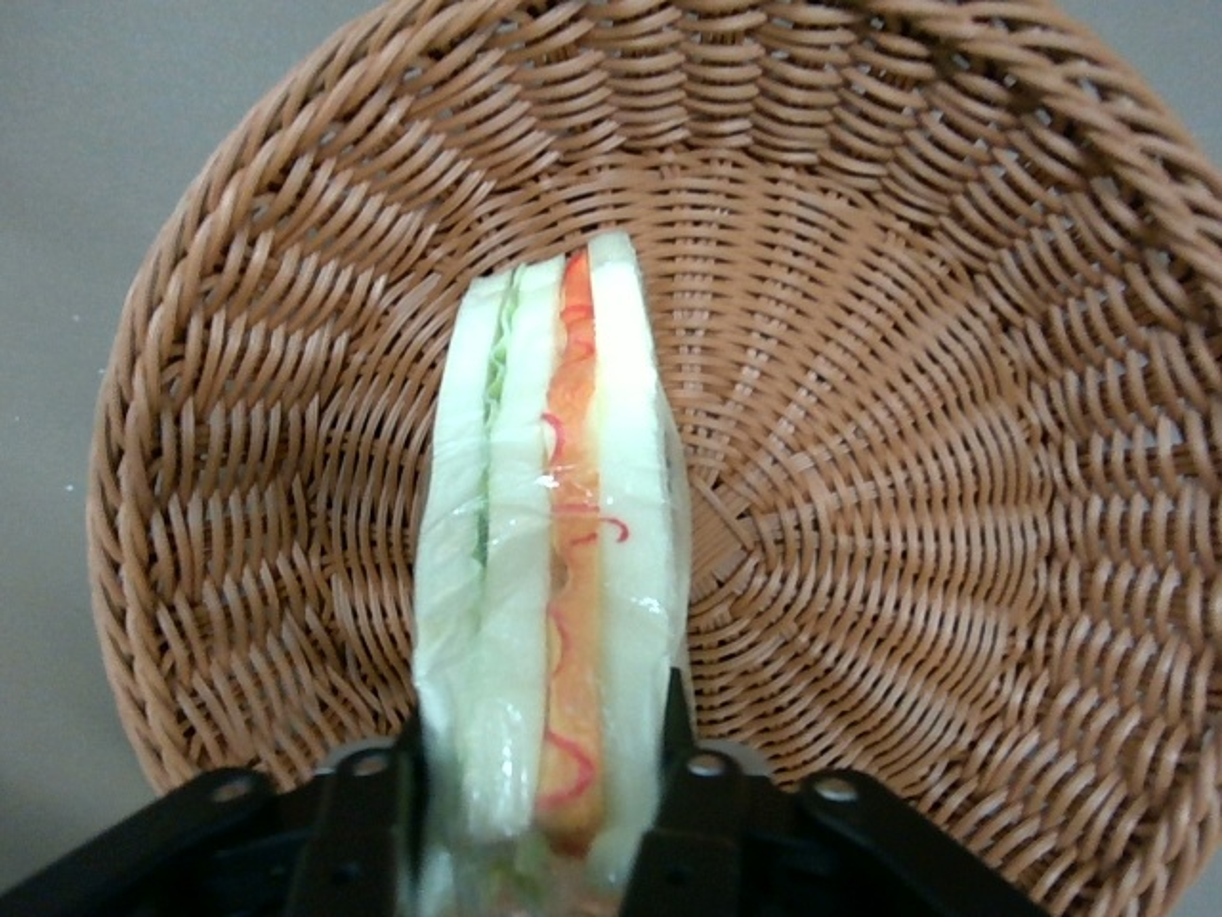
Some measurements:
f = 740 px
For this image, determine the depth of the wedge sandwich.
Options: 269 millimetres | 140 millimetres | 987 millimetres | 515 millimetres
140 millimetres
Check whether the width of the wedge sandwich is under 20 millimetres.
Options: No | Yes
No
